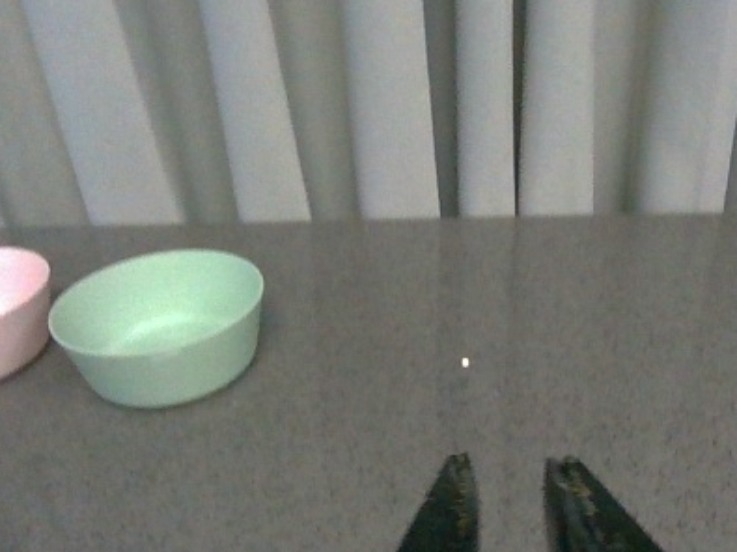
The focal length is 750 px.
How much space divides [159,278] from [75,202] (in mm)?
215

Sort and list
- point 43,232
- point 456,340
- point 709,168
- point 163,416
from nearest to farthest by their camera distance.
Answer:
point 163,416
point 456,340
point 709,168
point 43,232

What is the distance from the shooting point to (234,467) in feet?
1.215

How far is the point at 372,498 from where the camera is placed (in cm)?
34.5

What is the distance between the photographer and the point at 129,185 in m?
0.632

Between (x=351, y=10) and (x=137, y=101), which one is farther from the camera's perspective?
(x=137, y=101)

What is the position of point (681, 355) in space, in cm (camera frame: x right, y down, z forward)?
(18.6, 4.7, 42.7)

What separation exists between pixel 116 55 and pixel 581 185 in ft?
1.223

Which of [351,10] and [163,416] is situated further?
[351,10]

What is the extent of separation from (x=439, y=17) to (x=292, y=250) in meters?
0.208

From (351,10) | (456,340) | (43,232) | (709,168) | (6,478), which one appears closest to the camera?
(6,478)

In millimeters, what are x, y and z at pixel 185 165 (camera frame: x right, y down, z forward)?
(-153, -93, 645)

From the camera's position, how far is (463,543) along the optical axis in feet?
0.252

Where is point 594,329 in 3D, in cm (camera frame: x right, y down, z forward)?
(14.3, 3.4, 46.1)

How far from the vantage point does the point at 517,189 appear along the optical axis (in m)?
0.616

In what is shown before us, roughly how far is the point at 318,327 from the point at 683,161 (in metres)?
0.323

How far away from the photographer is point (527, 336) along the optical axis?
457 millimetres

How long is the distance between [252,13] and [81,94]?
0.496ft

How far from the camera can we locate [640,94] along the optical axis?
1.898ft

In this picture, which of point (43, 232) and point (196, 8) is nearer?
point (196, 8)

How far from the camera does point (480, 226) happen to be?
1.975 feet

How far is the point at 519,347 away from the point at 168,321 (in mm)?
226

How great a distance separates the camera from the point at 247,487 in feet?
1.174
